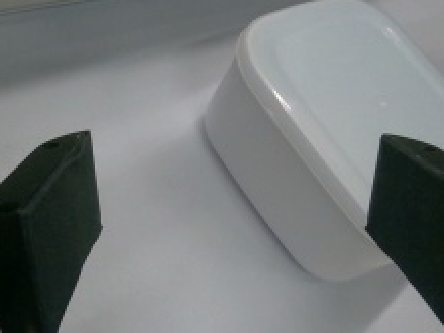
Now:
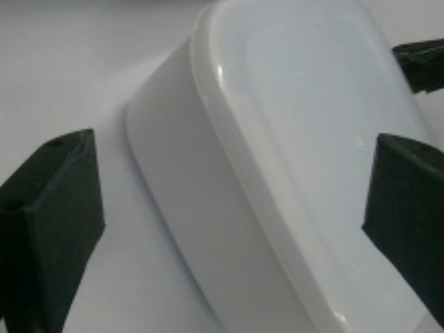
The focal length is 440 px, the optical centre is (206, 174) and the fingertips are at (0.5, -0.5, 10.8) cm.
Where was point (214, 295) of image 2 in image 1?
[294, 247]
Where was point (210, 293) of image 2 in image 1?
[290, 246]
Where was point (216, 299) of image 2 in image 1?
[296, 249]
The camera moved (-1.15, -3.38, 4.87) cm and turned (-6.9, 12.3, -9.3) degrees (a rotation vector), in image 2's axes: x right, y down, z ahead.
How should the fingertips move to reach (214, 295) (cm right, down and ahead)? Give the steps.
Match in image 1: (294, 247)
Lens distortion: small
Without the rotation = (294, 247) rotated by (6.9, -12.3, 9.3) degrees = (190, 198)
Disparity in y = 198 - 295 = -97 px
Pixels from centre = 198 - 174 = 24 px
Depth = (focal length * move down - pixels from centre * move ahead) / disparity = (440 * (-3.38) - 24 * 4.87) / (-97) = (-1487.2 - 116.88) / (-97) = -1604.08 / (-97) = 16.5 cm
Right of the camera = (x - centre x) * depth / focal length = (214 - 206) * 16.5 / 440 = 0.3 cm
Down from the camera = (y - centre y) * depth / focal length = (295 - 174) * 16.5 / 440 = 4.5 cm
Offset = (right, down, depth) - fingertips = (0.3, 4.5, 16.5) - (0.5, -0.5, 10.8) = (-0.2, 5.0, 5.7) cm
If I closed now, would that point be between the fingertips? no
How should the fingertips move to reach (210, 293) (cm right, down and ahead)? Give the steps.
Match in image 1: (290, 246)
Lens distortion: small
Without the rotation = (290, 246) rotated by (6.9, -12.3, 9.3) degrees = (186, 196)
Disparity in y = 196 - 293 = -97 px
Pixels from centre = 196 - 174 = 22 px
Depth = (focal length * move down - pixels from centre * move ahead) / disparity = (440 * (-3.38) - 22 * 4.87) / (-97) = (-1487.2 - 107.14) / (-97) = -1594.34 / (-97) = 16.4 cm
Right of the camera = (x - centre x) * depth / focal length = (210 - 206) * 16.4 / 440 = 0.1 cm
Down from the camera = (y - centre y) * depth / focal length = (293 - 174) * 16.4 / 440 = 4.4 cm
Offset = (right, down, depth) - fingertips = (0.1, 4.4, 16.4) - (0.5, -0.5, 10.8) = (-0.4, 4.9, 5.6) cm
If I closed now, would that point be between the fingertips? no
